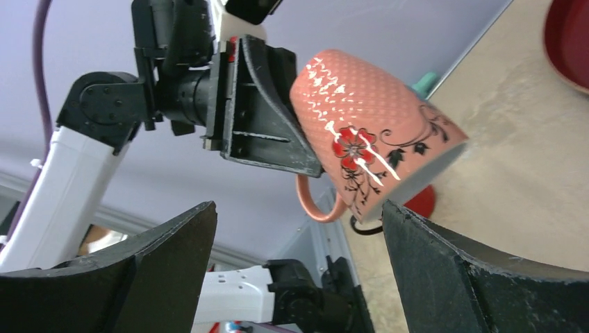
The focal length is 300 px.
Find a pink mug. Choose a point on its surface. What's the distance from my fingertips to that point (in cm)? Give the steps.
Where the fingertips would meet: at (296, 224), depth: about 14.8 cm
Pink mug: at (385, 141), depth: about 15.6 cm
Ahead = object depth - fingertip depth = 15.6 - 14.8 = 0.8 cm
Right of the fingertips: about 4.6 cm
Down from the fingertips: about -4.1 cm
Straight-line distance = sqrt(ahead^2 + right^2 + down^2) = sqrt(0.8^2 + 4.6^2 + (-4.1)^2) = 6.2 cm
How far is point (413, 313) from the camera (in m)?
0.109
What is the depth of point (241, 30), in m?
0.257
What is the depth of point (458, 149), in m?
0.158
